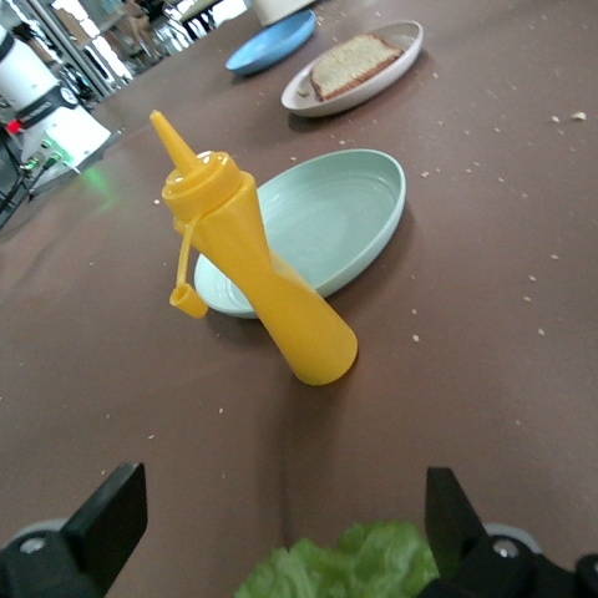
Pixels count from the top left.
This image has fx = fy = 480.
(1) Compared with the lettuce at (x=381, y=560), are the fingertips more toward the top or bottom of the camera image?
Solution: The fingertips are nearer the top of the camera image than the lettuce at (x=381, y=560).
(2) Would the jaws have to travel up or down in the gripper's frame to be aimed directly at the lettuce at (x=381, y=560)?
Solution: Move down.
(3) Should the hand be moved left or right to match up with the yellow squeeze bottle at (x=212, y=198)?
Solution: Left.
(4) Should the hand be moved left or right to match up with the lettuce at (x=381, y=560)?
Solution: Right.
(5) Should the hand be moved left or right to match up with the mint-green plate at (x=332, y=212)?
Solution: Right.
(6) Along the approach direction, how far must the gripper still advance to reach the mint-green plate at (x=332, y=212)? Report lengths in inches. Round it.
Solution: 11 inches.
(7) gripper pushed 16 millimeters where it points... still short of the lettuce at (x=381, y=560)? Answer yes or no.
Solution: Yes.
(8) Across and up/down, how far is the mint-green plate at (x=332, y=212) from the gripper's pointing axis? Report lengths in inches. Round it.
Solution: 1 inch to the right, then 4 inches up.
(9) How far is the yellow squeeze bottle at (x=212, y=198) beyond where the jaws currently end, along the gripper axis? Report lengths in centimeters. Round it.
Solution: 7 centimeters.
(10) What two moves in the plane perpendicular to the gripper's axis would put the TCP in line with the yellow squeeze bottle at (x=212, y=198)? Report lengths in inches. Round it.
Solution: 2 inches to the left, then 4 inches up.
